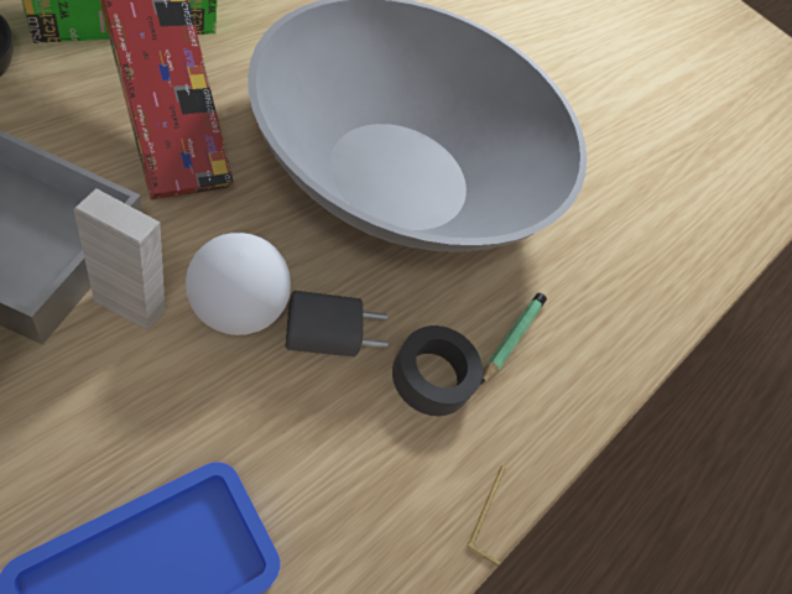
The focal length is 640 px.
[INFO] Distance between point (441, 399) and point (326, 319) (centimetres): 8 cm
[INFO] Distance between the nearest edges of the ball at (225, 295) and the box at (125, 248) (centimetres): 1 cm
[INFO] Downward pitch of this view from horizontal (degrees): 54°
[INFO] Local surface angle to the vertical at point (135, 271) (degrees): 0°
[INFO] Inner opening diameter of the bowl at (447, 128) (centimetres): 22 cm
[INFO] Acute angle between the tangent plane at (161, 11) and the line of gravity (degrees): 59°
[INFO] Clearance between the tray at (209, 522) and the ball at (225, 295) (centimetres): 7 cm
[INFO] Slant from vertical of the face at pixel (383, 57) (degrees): 43°
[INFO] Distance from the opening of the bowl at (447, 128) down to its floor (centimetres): 7 cm
